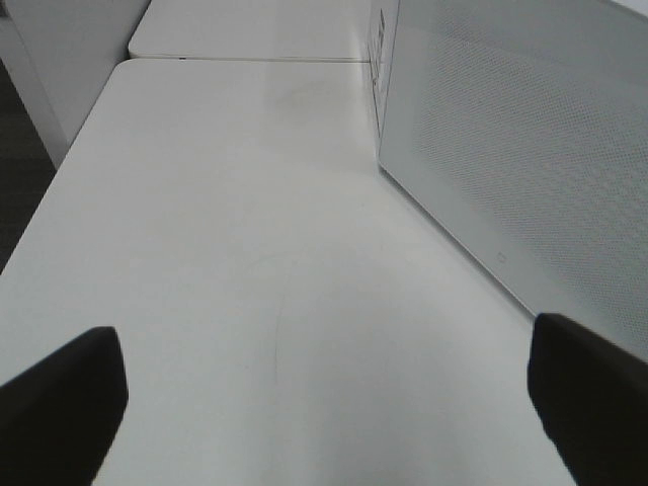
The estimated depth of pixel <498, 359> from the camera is 400 mm.
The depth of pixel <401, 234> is 491 mm.
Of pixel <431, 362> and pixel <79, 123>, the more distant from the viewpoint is pixel <79, 123>.
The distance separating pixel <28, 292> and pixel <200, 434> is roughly 208 mm.
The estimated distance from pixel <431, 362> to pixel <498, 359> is 54 mm.
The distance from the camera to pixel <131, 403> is 371 mm.
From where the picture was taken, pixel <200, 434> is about 357 mm away.
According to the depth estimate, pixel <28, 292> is 438 mm from the camera.
